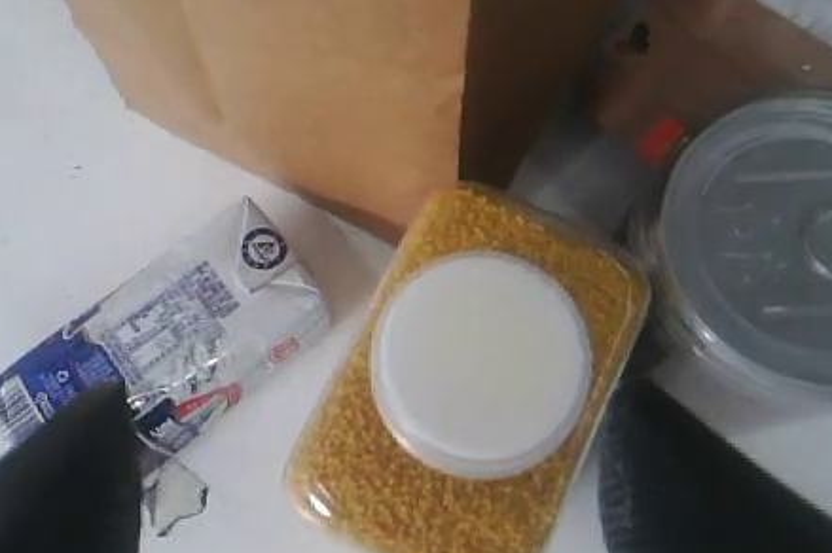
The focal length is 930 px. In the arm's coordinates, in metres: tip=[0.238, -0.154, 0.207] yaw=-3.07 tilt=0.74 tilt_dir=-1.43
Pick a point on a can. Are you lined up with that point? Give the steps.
Can: pixel (808, 250)
Spot straight below the gripper: (389, 492)
Gap right in the image ≈ 0.097 m
Gap up in the image ≈ 0.055 m
Image right, in the arm's axes = (cos(yaw), sin(yaw)) = (cos(-3.07), sin(-3.07)) = (-0.997, -0.072)
Image up, in the arm's axes = (-sin(yaw), cos(yaw)) = (0.072, -0.997)
Move = gap right · image right + gap up · image up = 0.097 · (-0.997, -0.072) + 0.055 · (0.072, -0.997) = (-0.093, -0.062) m
New position = tip + move = (0.238, -0.154) + (-0.093, -0.062) = (0.145, -0.216) m
Length of the move = √((-0.093)² + (-0.062)²) = 0.112 m
Lined up (within 0.02 m)? 0.112 ≥ 0.02, so no
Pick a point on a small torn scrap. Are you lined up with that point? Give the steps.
Small torn scrap: pixel (175, 489)
Spot straight below the gripper: (389, 492)
Gap right in the image ≈ -0.076 m
Gap up in the image ≈ 0.011 m
Image right, in the arm's axes = (cos(yaw), sin(yaw)) = (cos(-3.07), sin(-3.07)) = (-0.997, -0.072)
Image up, in the arm's axes = (-sin(yaw), cos(yaw)) = (0.072, -0.997)
Move = gap right · image right + gap up · image up = -0.076 · (-0.997, -0.072) + 0.011 · (0.072, -0.997) = (0.077, -0.005) m
New position = tip + move = (0.238, -0.154) + (0.077, -0.005) = (0.315, -0.159) m
Length of the move = √(0.077² + (-0.005)²) = 0.077 m
Lined up (within 0.02 m)? 0.077 ≥ 0.02, so no
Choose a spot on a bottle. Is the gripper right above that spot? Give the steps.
Bottle: pixel (470, 392)
Spot straight below the gripper: (389, 492)
Gap right in the image ≈ 0.016 m
Gap up in the image ≈ 0.016 m
Image right, in the arm's axes = (cos(yaw), sin(yaw)) = (cos(-3.07), sin(-3.07)) = (-0.997, -0.072)
Image up, in the arm's axes = (-sin(yaw), cos(yaw)) = (0.072, -0.997)
Move = gap right · image right + gap up · image up = 0.016 · (-0.997, -0.072) + 0.016 · (0.072, -0.997) = (-0.015, -0.017) m
New position = tip + move = (0.238, -0.154) + (-0.015, -0.017) = (0.223, -0.171) m
Length of the move = √((-0.015)² + (-0.017)²) = 0.023 m
Lined up (within 0.02 m)? 0.023 ≥ 0.02, so no
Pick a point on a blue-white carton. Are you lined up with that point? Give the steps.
Blue-white carton: pixel (163, 336)
Spot straight below the gripper: (389, 492)
Gap right in the image ≈ -0.070 m
Gap up in the image ≈ 0.052 m
Image right, in the arm's axes = (cos(yaw), sin(yaw)) = (cos(-3.07), sin(-3.07)) = (-0.997, -0.072)
Image up, in the arm's axes = (-sin(yaw), cos(yaw)) = (0.072, -0.997)
Move = gap right · image right + gap up · image up = -0.070 · (-0.997, -0.072) + 0.052 · (0.072, -0.997) = (0.074, -0.047) m
New position = tip + move = (0.238, -0.154) + (0.074, -0.047) = (0.312, -0.201) m
Length of the move = √(0.074² + (-0.047)²) = 0.088 m
Lined up (within 0.02 m)? 0.088 ≥ 0.02, so no
